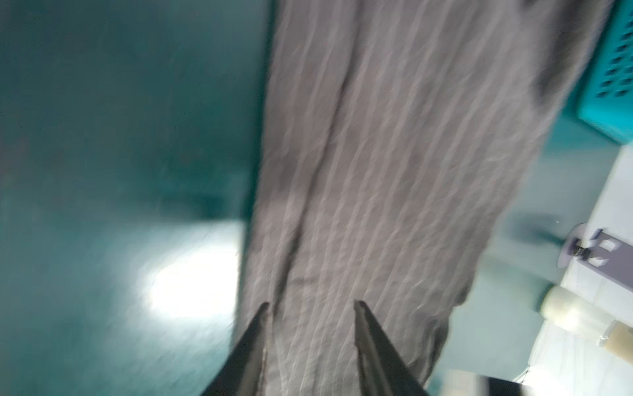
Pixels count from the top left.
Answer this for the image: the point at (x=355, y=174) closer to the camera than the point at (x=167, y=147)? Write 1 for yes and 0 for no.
0
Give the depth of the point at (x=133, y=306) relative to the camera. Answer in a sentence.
In this image, the depth of the point at (x=133, y=306) is roughly 107 millimeters.
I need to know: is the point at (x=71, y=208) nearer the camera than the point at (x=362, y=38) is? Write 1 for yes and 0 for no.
1
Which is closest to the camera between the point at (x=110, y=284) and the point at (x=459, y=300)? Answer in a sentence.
Comparing the point at (x=110, y=284) and the point at (x=459, y=300), the smaller distance from the camera belongs to the point at (x=110, y=284).
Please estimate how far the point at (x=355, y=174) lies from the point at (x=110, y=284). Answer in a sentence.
The distance of the point at (x=355, y=174) from the point at (x=110, y=284) is about 132 millimeters.
